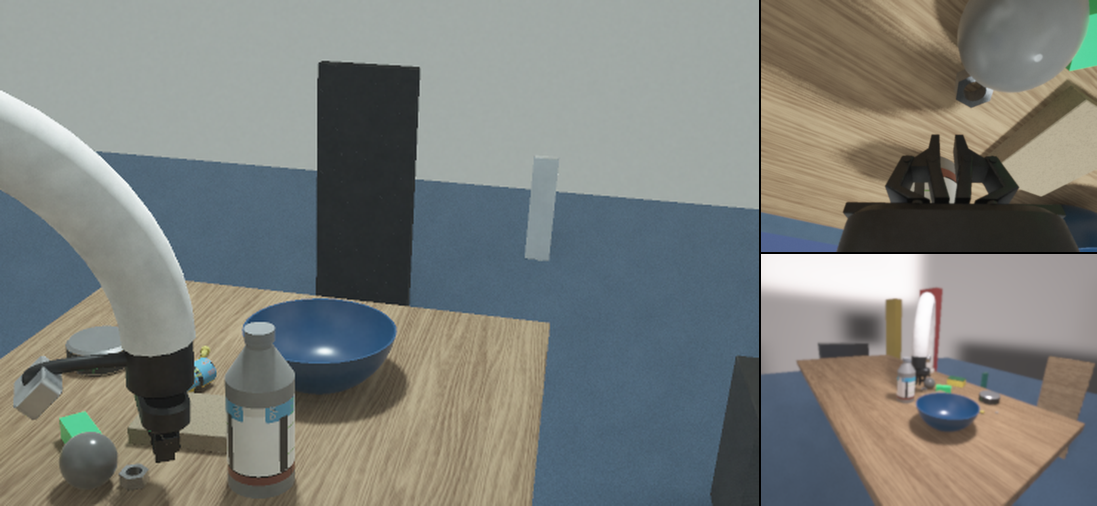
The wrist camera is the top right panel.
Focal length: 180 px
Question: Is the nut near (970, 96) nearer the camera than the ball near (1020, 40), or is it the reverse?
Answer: the ball

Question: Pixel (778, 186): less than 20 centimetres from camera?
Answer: no

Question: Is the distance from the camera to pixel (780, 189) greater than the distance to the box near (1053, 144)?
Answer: yes

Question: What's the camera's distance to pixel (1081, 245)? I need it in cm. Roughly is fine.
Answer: roughly 19 centimetres

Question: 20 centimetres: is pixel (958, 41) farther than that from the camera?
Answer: no

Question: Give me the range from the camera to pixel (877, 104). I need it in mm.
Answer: roughly 157 millimetres

